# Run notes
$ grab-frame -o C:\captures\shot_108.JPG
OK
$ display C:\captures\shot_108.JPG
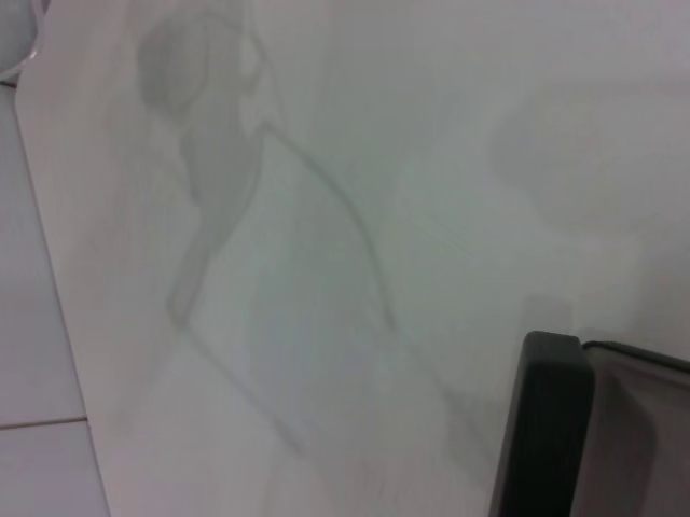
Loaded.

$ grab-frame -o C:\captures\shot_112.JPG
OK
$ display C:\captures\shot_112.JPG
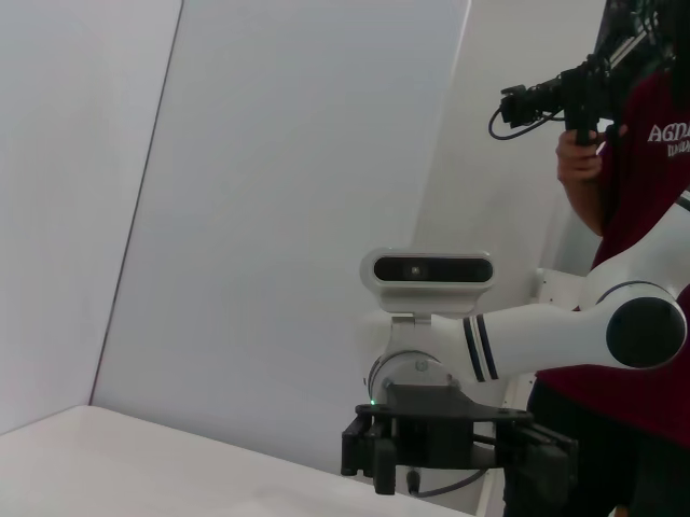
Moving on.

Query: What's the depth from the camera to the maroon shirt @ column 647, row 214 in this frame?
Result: 1.044 meters.
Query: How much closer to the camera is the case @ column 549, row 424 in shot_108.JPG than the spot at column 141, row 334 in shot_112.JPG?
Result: 0.748 meters.
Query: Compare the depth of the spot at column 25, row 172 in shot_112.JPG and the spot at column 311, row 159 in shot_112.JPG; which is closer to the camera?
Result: The spot at column 25, row 172 in shot_112.JPG.
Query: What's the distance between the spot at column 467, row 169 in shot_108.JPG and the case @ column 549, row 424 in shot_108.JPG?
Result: 0.125 meters.
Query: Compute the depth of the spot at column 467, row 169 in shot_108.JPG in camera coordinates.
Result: 0.269 meters.
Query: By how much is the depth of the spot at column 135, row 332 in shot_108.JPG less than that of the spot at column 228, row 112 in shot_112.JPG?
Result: 0.454 meters.
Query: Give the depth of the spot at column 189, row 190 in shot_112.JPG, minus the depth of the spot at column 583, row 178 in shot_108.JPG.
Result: 0.670 meters.
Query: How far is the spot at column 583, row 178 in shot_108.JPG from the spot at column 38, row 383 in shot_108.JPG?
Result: 0.405 meters.
